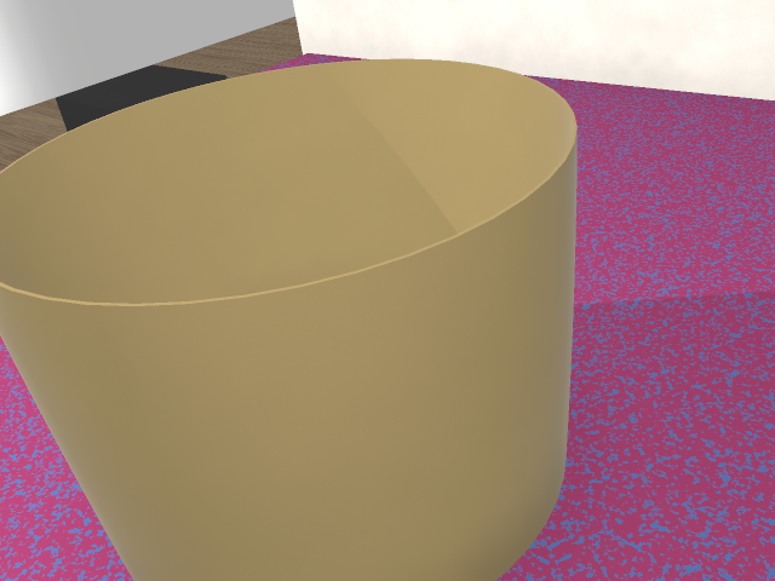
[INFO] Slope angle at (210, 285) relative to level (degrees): 87
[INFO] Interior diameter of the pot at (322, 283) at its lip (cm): 21.2
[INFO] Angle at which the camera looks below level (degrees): 31
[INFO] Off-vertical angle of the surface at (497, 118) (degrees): 1
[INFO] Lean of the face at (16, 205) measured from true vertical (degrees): 1
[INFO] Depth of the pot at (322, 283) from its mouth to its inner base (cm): 13.9
